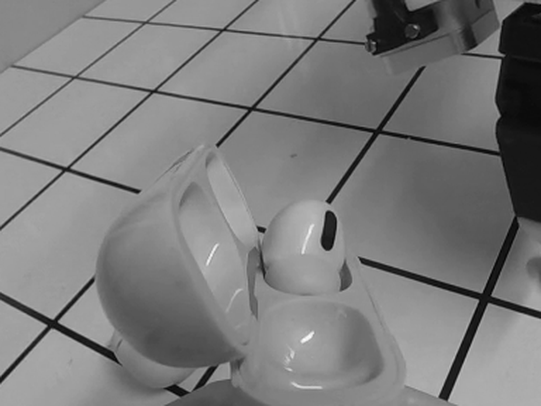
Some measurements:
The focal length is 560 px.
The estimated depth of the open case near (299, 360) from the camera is 72 millimetres.
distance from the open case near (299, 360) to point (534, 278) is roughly 216 millimetres
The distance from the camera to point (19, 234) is 367 millimetres.
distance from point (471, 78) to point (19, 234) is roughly 317 millimetres
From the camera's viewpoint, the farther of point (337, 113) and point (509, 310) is point (337, 113).
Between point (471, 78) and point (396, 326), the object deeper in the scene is point (471, 78).
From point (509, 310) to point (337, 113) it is 185 millimetres.
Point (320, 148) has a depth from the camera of 358 millimetres.
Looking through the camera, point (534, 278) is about 252 millimetres away.
